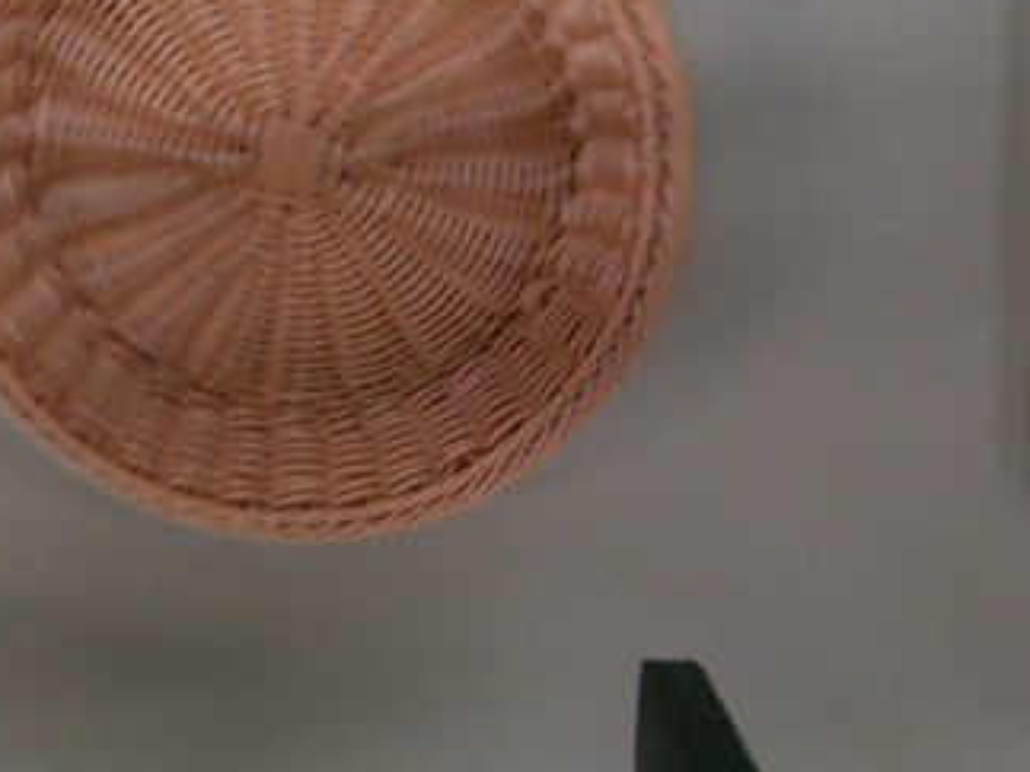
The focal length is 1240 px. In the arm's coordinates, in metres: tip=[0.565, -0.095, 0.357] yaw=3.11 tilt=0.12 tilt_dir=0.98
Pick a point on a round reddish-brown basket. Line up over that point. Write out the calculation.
Round reddish-brown basket: at (291, 113)
Where the gripper would land: (395, 181)
Gap right in the picture ≈ -0.041 m
Gap up in the picture ≈ 0.028 m
Picture right, in the arm's axes = (cos(yaw), sin(yaw)) = (cos(3.11), sin(3.11)) = (-1.000, 0.032)
Picture up, in the arm's axes = (-sin(yaw), cos(yaw)) = (-0.032, -1.000)
Move = gap right · picture right + gap up · picture up = -0.041 · (-1.000, 0.032) + 0.028 · (-0.032, -1.000) = (0.040, -0.029) m
New position = tip + move = (0.565, -0.095) + (0.040, -0.029) = (0.605, -0.124) m
Length of the move = √(0.040² + (-0.029)²) = 0.049 m
Lined up before moving (within 0.02 m)? 0.049 ≥ 0.02, so no
